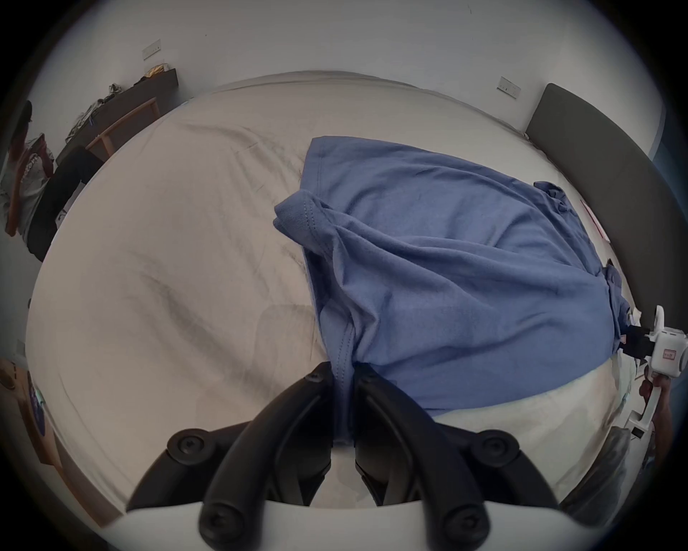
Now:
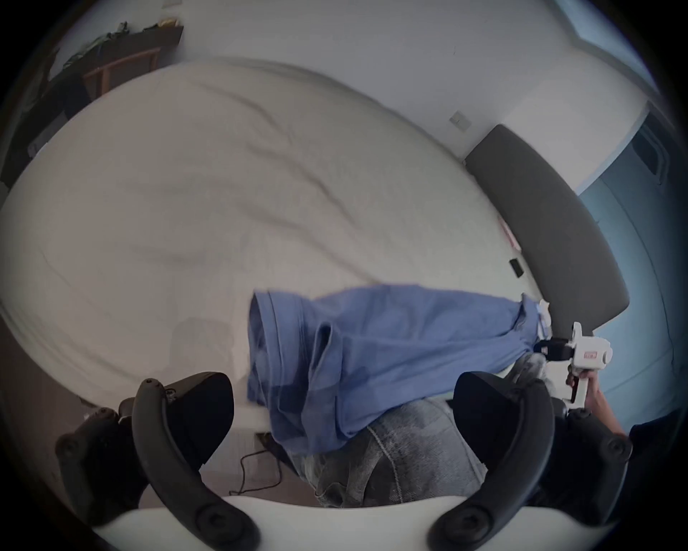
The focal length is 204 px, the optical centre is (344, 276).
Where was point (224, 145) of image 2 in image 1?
[181, 225]
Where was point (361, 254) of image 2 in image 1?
hidden
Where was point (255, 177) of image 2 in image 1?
[211, 289]
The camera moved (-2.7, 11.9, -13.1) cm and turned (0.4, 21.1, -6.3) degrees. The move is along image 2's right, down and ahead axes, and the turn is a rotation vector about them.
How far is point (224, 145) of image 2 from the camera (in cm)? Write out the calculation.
In image 1: (181, 225)
Lens distortion: too large to triangulate
Depth: about 21.9 cm
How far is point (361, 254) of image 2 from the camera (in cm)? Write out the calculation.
In image 1: hidden, so can't triangulate
Depth: about 23.0 cm
